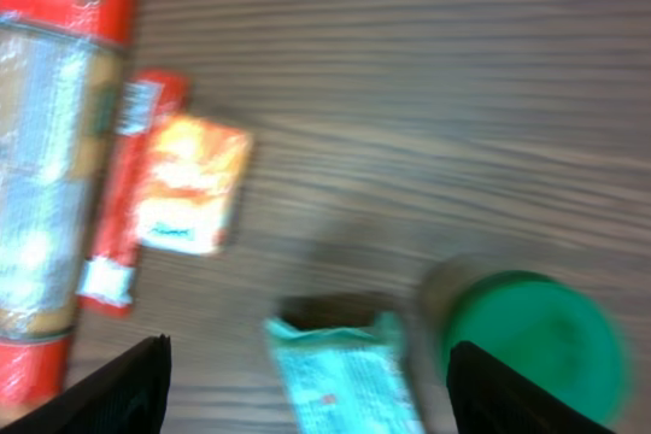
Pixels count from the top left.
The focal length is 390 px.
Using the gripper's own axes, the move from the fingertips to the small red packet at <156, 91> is 97 millimeters to the left, 42 millimeters up and 176 millimeters forward.
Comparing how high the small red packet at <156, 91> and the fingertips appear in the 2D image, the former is higher.
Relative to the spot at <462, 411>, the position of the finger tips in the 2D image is higher.
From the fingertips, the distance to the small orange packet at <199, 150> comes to 156 millimeters.
